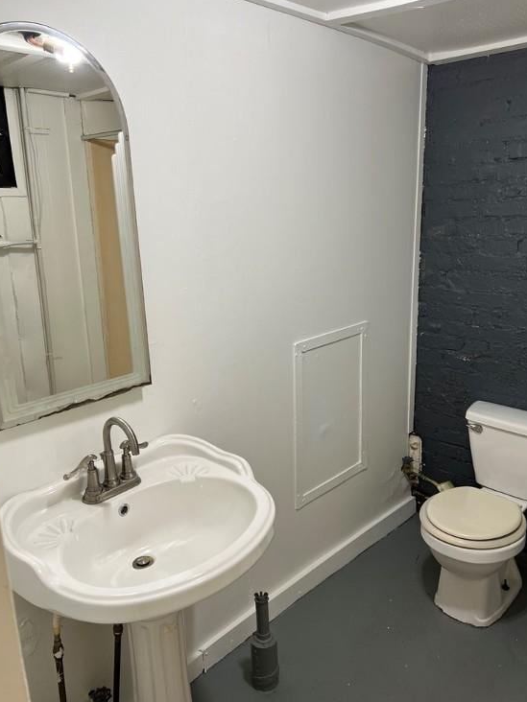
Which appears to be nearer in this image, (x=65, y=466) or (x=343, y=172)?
(x=65, y=466)

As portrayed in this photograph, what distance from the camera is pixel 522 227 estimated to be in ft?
7.64

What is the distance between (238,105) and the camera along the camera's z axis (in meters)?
1.74

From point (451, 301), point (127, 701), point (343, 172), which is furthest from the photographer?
point (451, 301)

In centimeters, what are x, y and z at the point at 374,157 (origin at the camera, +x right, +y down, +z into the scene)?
(43, -76, 227)

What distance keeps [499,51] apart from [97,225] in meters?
1.75

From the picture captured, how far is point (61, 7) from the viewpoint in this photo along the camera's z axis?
1.33 meters

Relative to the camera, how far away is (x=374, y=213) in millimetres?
2330

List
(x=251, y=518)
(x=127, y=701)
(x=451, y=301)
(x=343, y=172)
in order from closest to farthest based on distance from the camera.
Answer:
(x=251, y=518) < (x=127, y=701) < (x=343, y=172) < (x=451, y=301)

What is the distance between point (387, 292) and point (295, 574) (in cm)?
122

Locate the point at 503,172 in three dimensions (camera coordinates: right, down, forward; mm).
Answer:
(962, -718, 2329)

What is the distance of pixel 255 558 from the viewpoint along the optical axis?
1314mm

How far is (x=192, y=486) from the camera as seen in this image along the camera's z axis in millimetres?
1596

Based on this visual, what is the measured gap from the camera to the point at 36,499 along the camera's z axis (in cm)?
143

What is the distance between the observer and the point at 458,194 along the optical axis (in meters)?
2.46

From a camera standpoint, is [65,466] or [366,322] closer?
[65,466]

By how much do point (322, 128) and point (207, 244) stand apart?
65cm

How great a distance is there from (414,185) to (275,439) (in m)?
1.27

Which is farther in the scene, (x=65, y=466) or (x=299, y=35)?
(x=299, y=35)

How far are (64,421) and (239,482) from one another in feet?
1.58

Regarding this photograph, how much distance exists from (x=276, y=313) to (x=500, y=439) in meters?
1.07

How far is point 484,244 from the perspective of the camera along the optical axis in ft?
8.00

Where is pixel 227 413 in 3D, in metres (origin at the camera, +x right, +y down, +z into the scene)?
(-0.12, 0.21, 1.91)
